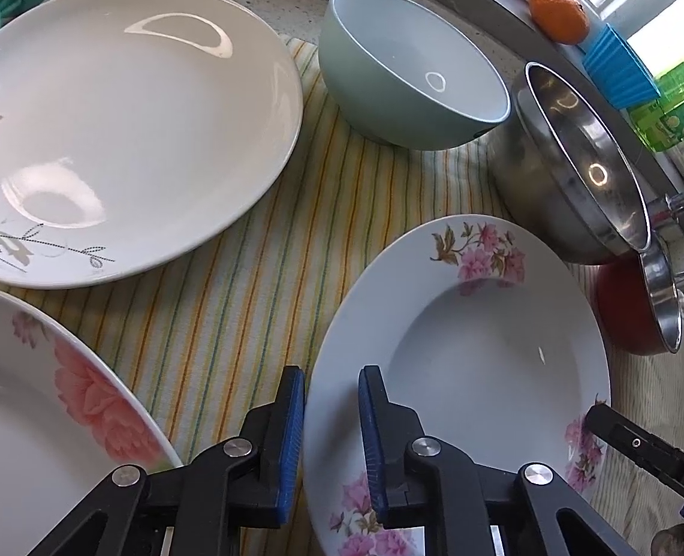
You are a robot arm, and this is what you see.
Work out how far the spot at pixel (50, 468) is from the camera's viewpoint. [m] 0.090m.
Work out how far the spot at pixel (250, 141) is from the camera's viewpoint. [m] 0.142m.
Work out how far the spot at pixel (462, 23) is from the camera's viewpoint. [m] 0.290m.
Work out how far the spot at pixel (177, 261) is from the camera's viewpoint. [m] 0.133m.
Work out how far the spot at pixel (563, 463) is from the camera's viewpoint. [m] 0.166m.
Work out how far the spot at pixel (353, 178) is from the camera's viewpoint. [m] 0.181m.
